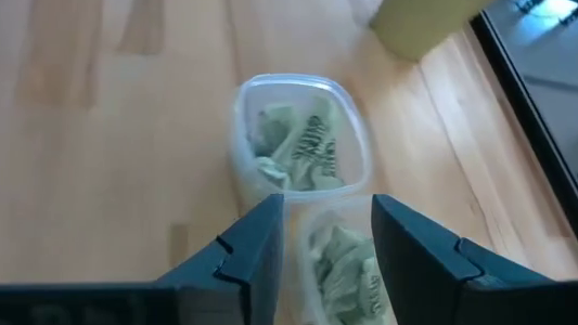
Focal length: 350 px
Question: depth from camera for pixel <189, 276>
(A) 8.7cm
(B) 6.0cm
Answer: (B)

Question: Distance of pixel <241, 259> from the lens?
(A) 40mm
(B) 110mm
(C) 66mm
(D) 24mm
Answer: (C)

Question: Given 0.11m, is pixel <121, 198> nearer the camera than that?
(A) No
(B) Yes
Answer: (A)

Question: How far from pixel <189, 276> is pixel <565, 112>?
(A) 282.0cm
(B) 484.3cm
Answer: (A)

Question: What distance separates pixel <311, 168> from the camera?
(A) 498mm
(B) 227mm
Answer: (B)

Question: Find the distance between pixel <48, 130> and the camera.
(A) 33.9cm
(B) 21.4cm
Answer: (B)

